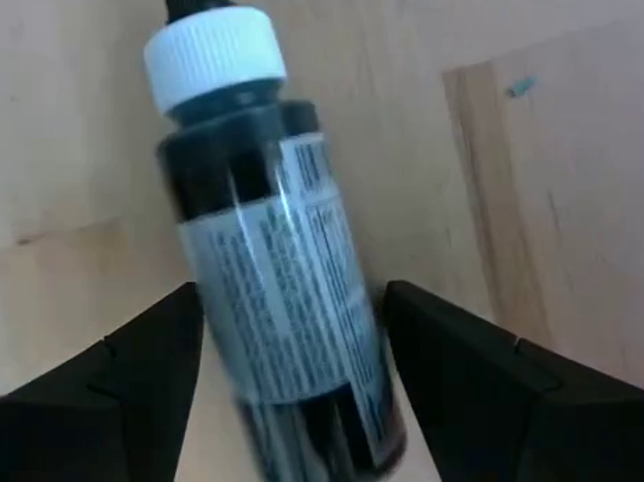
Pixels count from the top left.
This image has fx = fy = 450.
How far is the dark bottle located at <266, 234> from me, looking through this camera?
8 centimeters
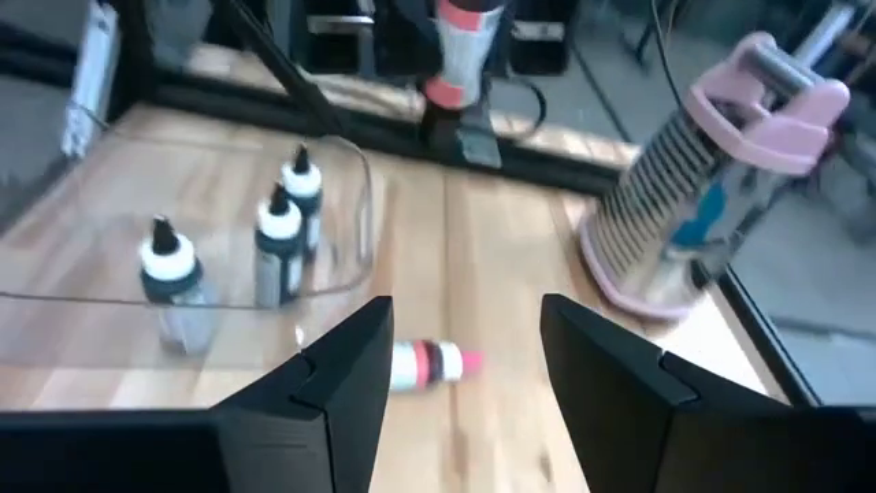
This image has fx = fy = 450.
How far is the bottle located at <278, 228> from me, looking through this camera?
31 centimeters
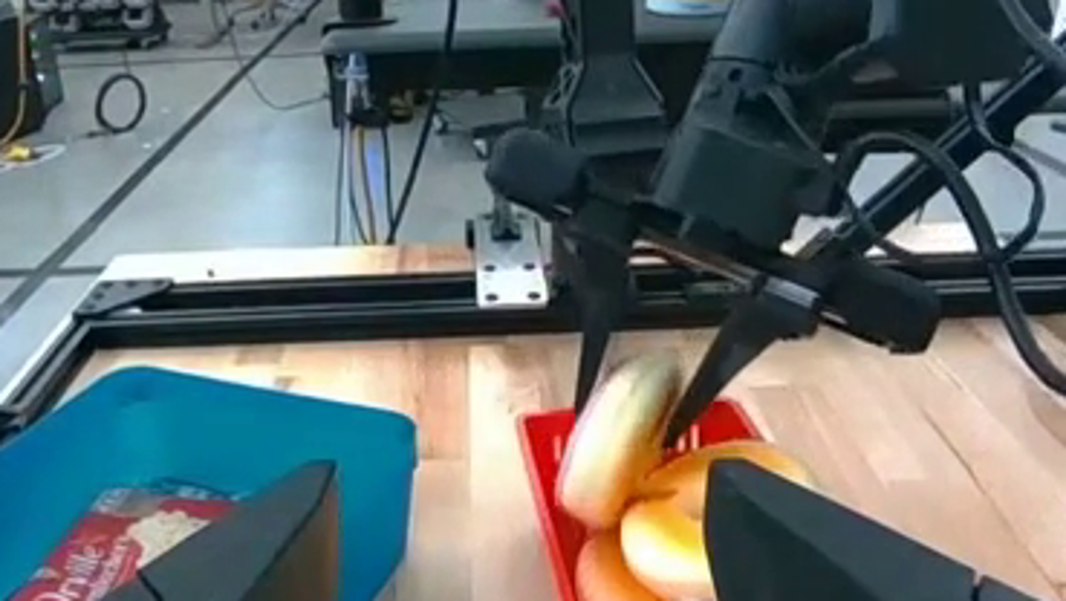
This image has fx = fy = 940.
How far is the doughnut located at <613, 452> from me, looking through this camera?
41 centimeters
